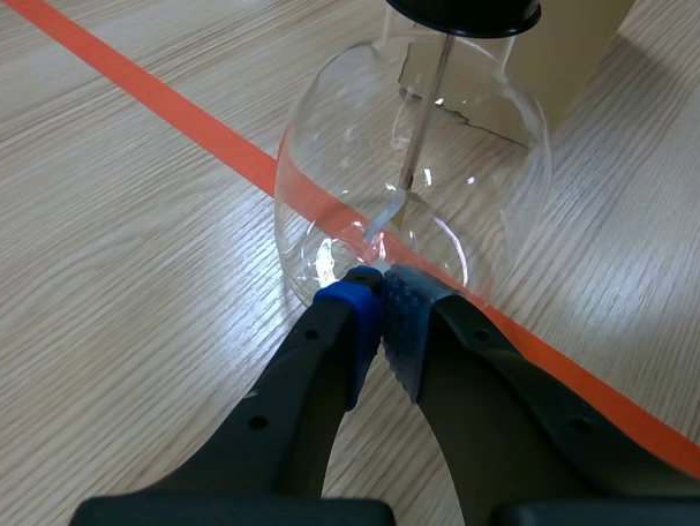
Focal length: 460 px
[INFO] deeper of the spot at pixel (382, 189) and the spot at pixel (594, 102): the spot at pixel (594, 102)
[INFO] the spot at pixel (593, 440) distance to camera: 63 mm
[INFO] direct distance the spot at pixel (382, 189)–the spot at pixel (676, 164): 180 mm
[INFO] lens-to-spot at pixel (138, 218) distance: 207 mm
[INFO] camera-to-spot at pixel (393, 354) distance: 125 mm
[INFO] range the spot at pixel (594, 102) to the spot at pixel (138, 218): 279 mm
